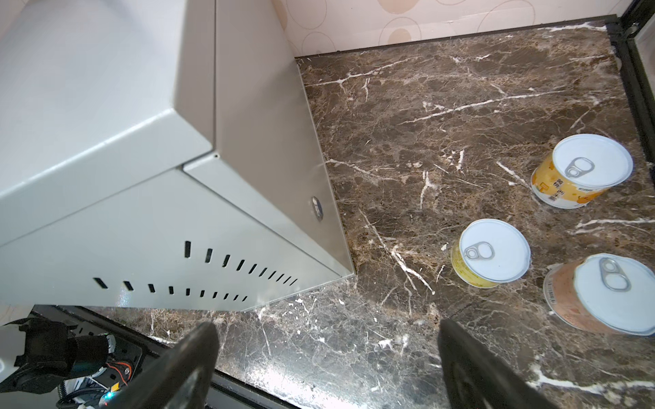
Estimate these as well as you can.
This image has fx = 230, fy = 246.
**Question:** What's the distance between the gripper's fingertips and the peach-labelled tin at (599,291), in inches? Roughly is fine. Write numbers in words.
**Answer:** thirteen inches

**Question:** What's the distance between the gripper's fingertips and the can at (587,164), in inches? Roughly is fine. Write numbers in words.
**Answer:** sixteen inches

